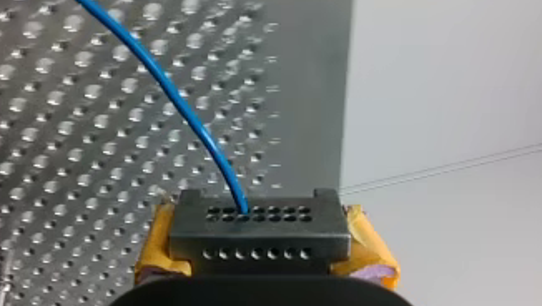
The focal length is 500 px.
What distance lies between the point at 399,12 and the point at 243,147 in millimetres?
835

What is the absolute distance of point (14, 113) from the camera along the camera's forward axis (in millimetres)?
272

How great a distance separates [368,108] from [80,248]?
3.088ft

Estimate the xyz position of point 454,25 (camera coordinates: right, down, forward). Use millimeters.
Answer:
(403, -279, 1121)

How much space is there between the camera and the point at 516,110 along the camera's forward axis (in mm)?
1330

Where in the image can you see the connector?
[261,230]

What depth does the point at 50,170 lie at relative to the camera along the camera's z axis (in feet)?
0.984

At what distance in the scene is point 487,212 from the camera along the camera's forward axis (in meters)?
1.241

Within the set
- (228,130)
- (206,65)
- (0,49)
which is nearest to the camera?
(0,49)

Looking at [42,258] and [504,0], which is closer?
[42,258]

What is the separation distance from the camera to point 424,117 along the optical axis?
126.2 centimetres

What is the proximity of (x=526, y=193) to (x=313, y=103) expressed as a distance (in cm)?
114.9

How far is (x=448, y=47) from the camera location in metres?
1.152

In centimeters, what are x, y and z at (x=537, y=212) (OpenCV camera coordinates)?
(63.8, 14.1, 123.3)

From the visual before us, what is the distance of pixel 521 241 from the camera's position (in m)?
1.162

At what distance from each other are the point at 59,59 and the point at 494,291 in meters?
1.033

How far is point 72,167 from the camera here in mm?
303

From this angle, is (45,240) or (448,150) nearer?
(45,240)

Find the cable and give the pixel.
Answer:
(148, 60)
